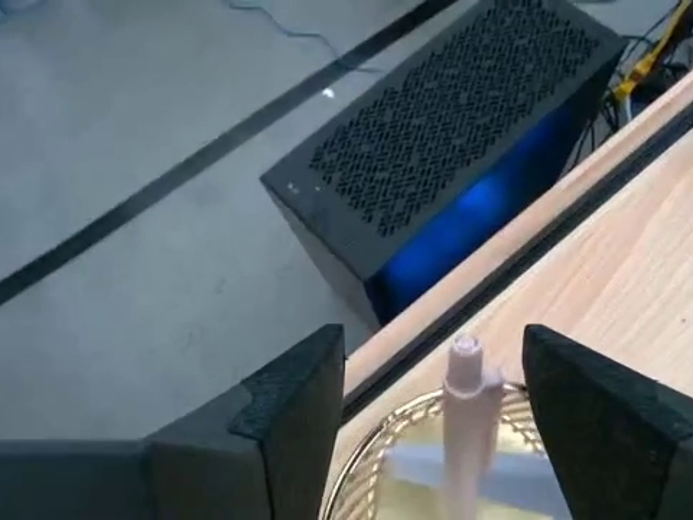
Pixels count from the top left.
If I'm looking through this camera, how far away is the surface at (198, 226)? Its depth is about 1388 mm.
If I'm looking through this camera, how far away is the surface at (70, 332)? Its depth is about 1337 mm.
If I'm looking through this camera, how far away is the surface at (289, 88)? Its depth is about 1508 mm.
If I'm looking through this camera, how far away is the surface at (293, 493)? Its depth is about 69 mm.
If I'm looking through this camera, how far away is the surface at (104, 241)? Its depth is about 1422 mm.
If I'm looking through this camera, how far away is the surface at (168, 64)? Its depth is about 1624 mm.
